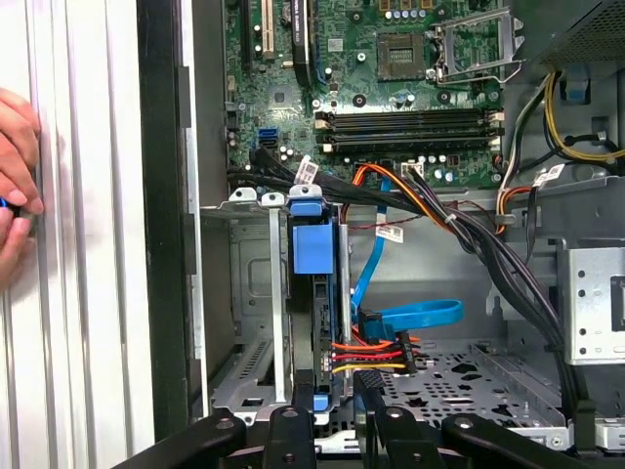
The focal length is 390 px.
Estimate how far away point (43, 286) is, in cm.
38.2
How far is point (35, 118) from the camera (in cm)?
37.2
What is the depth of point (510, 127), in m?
0.348
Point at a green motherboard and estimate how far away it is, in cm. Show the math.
Position in the image: (372, 51)
Endpoints: (227, 93), (500, 93)
Size in pixels = 500 - 227 = 273 px
True size ~ 24.3 cm
Depth = focal length * true size / size in pixels = 390 * 24.3 / 273 = 34.7 cm
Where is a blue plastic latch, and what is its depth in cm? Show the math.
Position in the image: (313, 239)
Endpoints: (312, 224), (314, 273)
Size in pixels = sqrt((314 - 312)**2 + (273 - 224)**2) = 49 px
True size ~ 2.6 cm
Depth = focal length * true size / size in pixels = 390 * 2.6 / 49 = 20.7 cm
